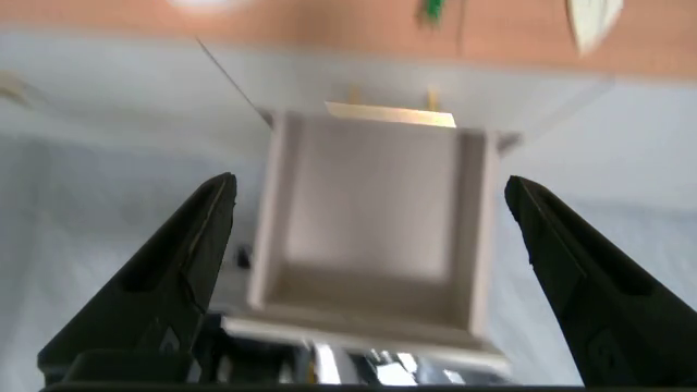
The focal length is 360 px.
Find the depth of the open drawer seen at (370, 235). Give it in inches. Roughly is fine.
About 26 in.
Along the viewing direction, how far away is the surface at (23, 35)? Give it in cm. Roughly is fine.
About 32 cm.
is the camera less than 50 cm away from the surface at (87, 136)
No.
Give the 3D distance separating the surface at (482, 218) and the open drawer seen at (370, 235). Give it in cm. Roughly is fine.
About 22 cm.
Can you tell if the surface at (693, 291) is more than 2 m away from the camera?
No.
